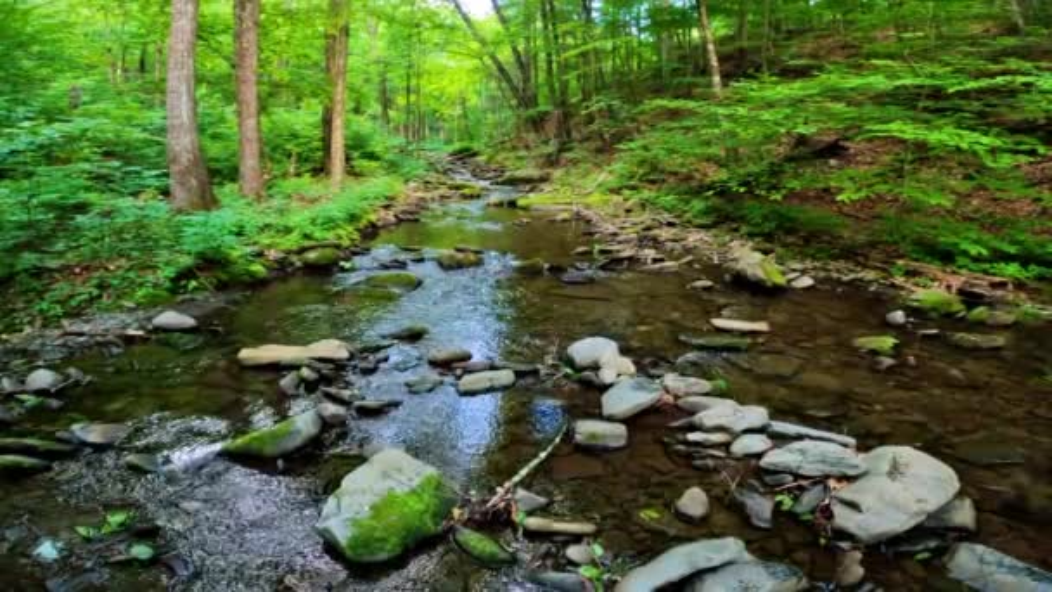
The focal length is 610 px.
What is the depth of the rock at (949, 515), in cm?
330.3
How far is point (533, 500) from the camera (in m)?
3.533
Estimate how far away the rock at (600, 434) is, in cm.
423.4
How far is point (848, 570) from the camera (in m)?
2.984
